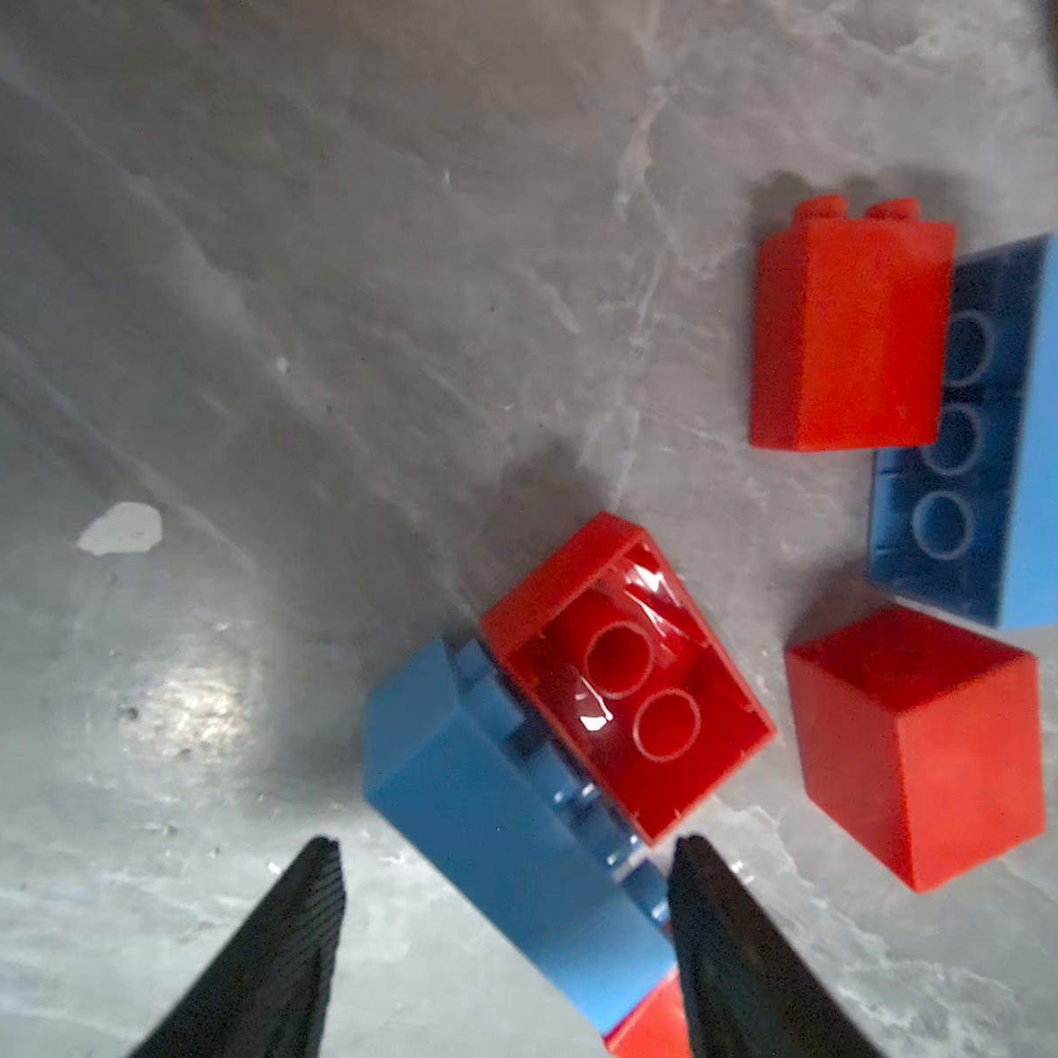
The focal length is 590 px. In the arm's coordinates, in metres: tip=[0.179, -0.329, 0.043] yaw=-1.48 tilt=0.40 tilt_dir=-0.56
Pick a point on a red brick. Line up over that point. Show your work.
Red brick: at (622, 707)
Going straight down, the gripper lands at: (523, 864)
Error right in the image ≈ 0.021 m
Error up in the image ≈ 0.018 m
Image right, in the arm's axes = (cos(yaw), sin(yaw)) = (cos(-1.48), sin(-1.48)) = (0.091, -0.996)
Image up, in the arm's axes = (-sin(yaw), cos(yaw)) = (0.996, 0.091)
Move = error right * image right + error up * image up = 0.021 * (0.091, -0.996) + 0.018 * (0.996, 0.091) = (0.020, -0.019) m
Target = tip + move = (0.179, -0.329) + (0.020, -0.019) = (0.199, -0.348) m
Length of the move = sqrt(0.020^2 + (-0.019)^2) = 0.028 m
Already lined up (within 0.02 m)? 0.028 >= 0.02, so no
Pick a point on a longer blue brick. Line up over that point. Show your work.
Longer blue brick: at (1010, 438)
Going straight down, the gripper lands at: (523, 864)
Error right in the image ≈ 0.090 m
Error up in the image ≈ 0.063 m
Image right, in the arm's axes = (cos(yaw), sin(yaw)) = (cos(-1.48), sin(-1.48)) = (0.091, -0.996)
Image up, in the arm's axes = (-sin(yaw), cos(yaw)) = (0.996, 0.091)
Move = error right * image right + error up * image up = 0.090 * (0.091, -0.996) + 0.063 * (0.996, 0.091) = (0.071, -0.084) m
Target = tip + move = (0.179, -0.329) + (0.071, -0.084) = (0.250, -0.413) m
Length of the move = sqrt(0.071^2 + (-0.084)^2) = 0.110 m
Already lined up (within 0.02 m)? 0.110 >= 0.02, so no
